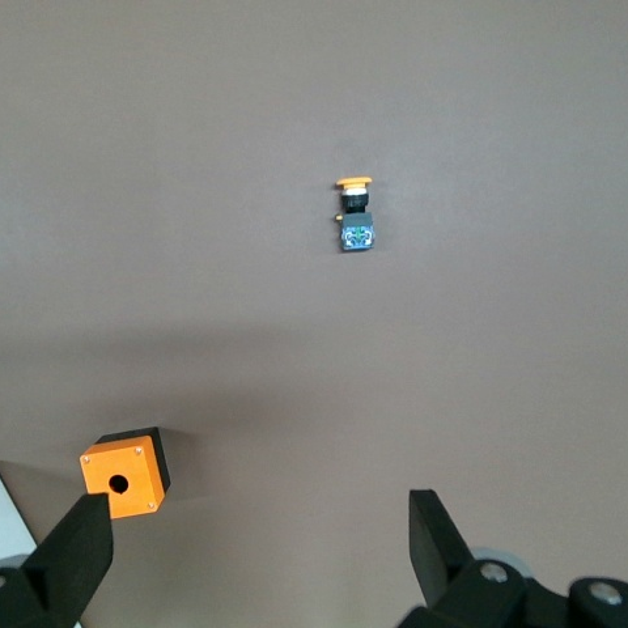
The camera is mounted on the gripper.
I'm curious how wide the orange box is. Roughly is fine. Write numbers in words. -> Nine centimetres
